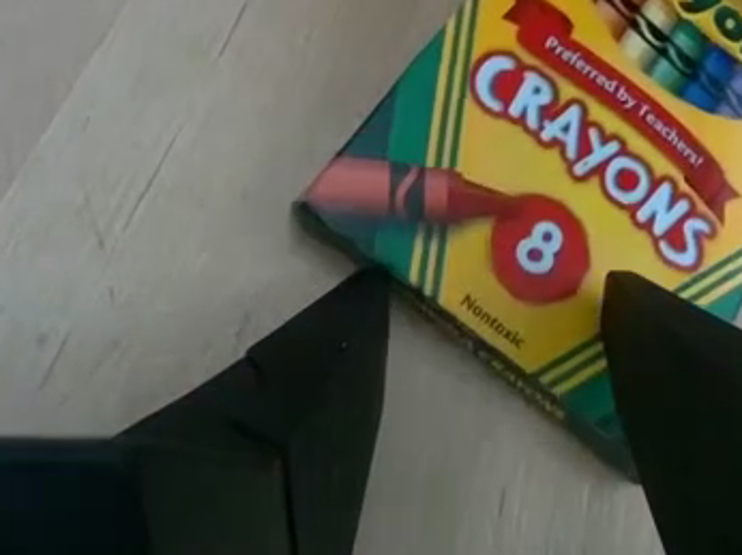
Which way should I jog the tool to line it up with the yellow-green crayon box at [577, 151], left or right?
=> right
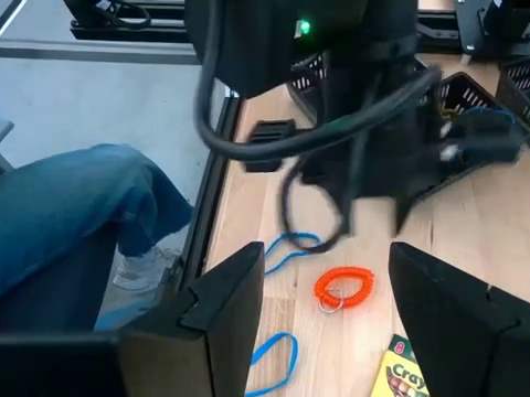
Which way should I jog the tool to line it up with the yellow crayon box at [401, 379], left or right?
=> right
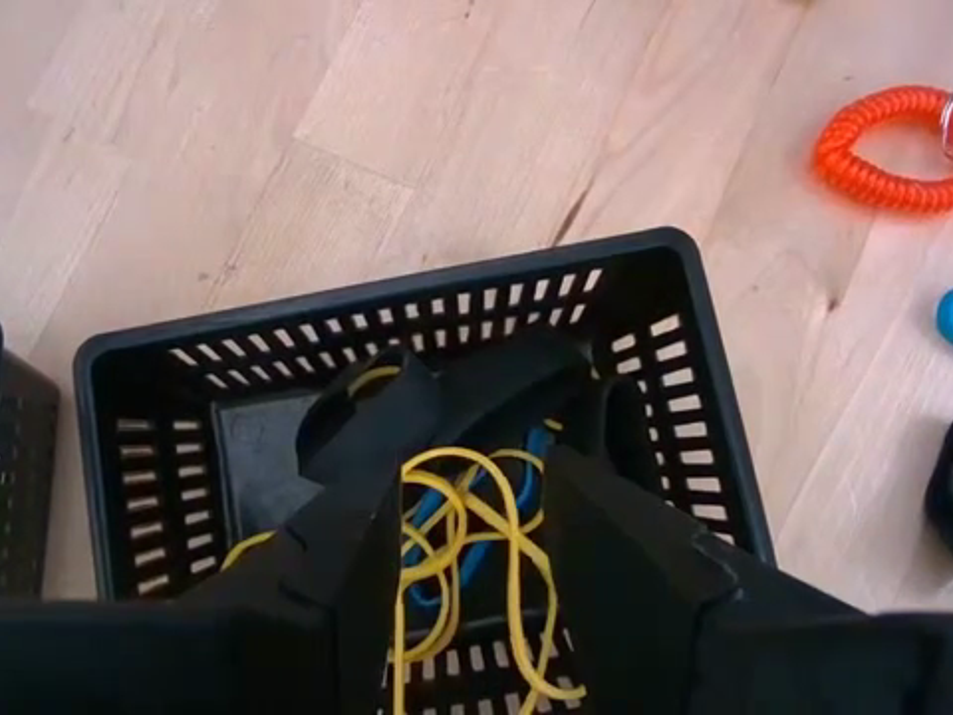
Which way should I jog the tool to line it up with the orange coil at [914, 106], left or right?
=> right
